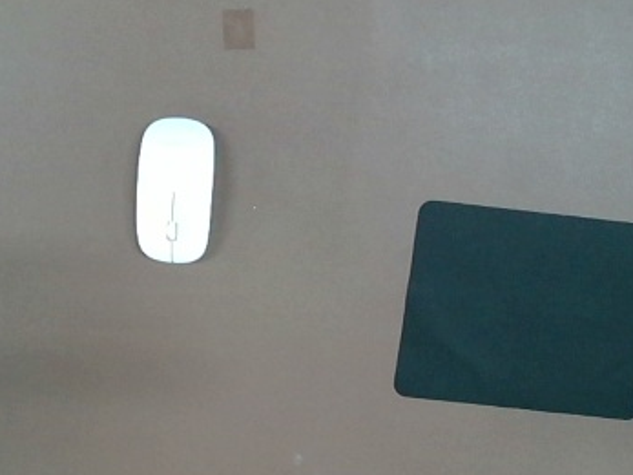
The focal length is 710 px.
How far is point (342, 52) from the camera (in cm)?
54.1
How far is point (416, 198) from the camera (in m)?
0.56
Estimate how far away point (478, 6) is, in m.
0.53
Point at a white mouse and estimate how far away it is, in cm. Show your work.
Location: (177, 150)
Endpoints: (169, 262), (179, 118)
Apparent span = √((179 − 169)² + (262 − 118)²) = 144 px
Real span ≈ 11.3 cm
Depth = focal length × real span ÷ apparent span = 710 × 11.3 ÷ 144 = 55.7 cm
